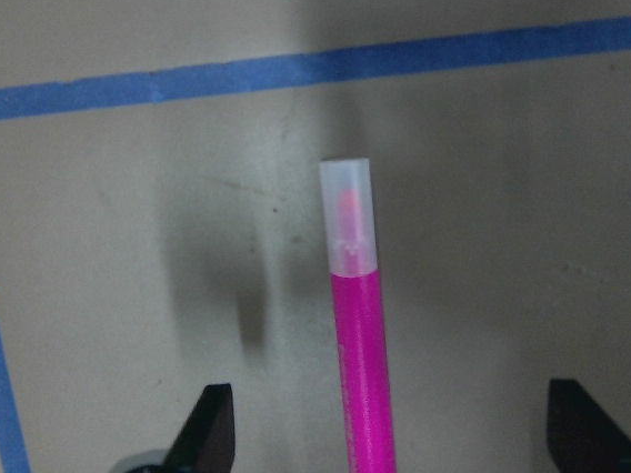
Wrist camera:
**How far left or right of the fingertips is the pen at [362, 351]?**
Left: 0.7 centimeters.

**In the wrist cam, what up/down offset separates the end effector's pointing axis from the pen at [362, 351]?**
Up: 0.9 centimeters.

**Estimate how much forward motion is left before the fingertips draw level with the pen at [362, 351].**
1.2 centimeters.

